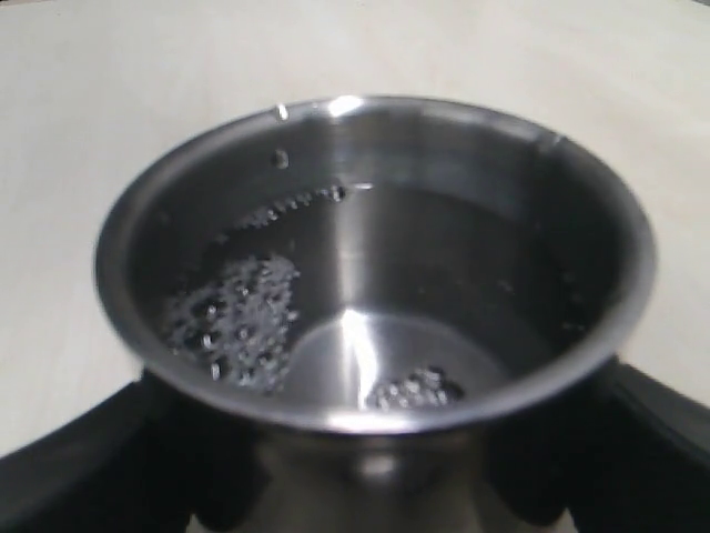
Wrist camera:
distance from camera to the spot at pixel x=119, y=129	29 cm
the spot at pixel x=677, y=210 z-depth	22 cm
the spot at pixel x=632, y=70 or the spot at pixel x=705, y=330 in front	the spot at pixel x=705, y=330
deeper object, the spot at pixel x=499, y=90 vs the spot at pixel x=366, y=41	the spot at pixel x=366, y=41
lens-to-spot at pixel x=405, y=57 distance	36 cm
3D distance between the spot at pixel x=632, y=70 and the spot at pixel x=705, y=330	22 cm
